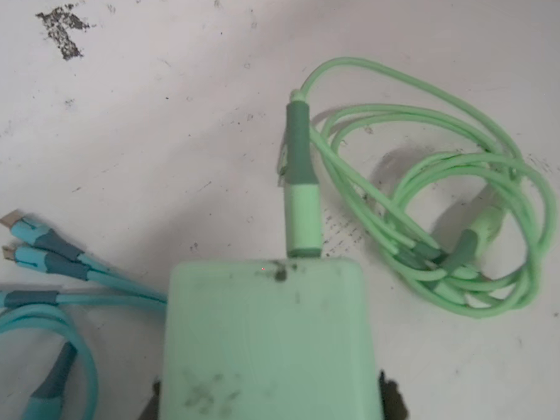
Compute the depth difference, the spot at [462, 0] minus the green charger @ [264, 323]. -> 20.2 centimetres.
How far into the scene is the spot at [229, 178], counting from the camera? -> 20.8 centimetres.
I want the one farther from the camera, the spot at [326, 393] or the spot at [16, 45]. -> The spot at [16, 45].
